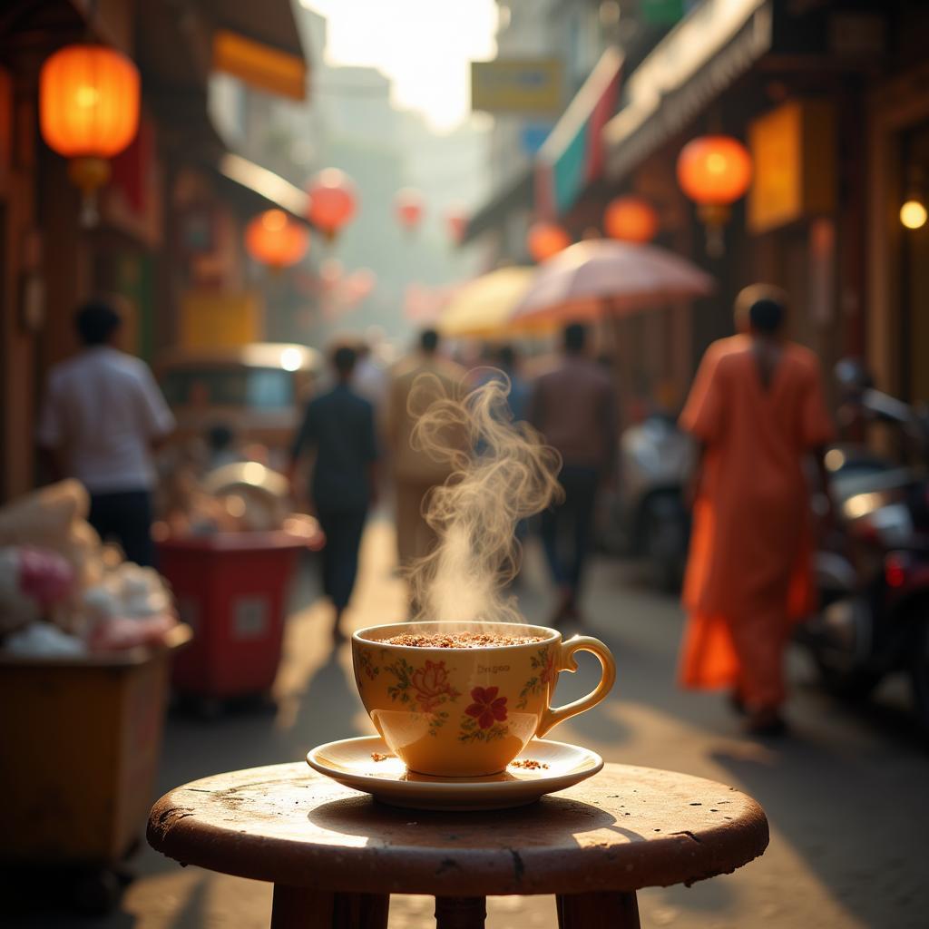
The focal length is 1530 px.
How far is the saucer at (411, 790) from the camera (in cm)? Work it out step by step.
Opposite edges: (306, 762), (602, 767)
Real size ≈ 39.3 cm
Apparent size = √((602 − 306)² + (767 − 762)²) = 296 px
Distance = focal length × real size / apparent size = 1530 × 39.3 / 296 = 203.1 cm
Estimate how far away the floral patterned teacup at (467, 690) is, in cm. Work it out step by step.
Opposite edges: (354, 679), (615, 679)
Real size ≈ 34.4 cm
Apparent size = 615 − 354 = 261 px
Distance = focal length × real size / apparent size = 1530 × 34.4 / 261 = 201.7 cm
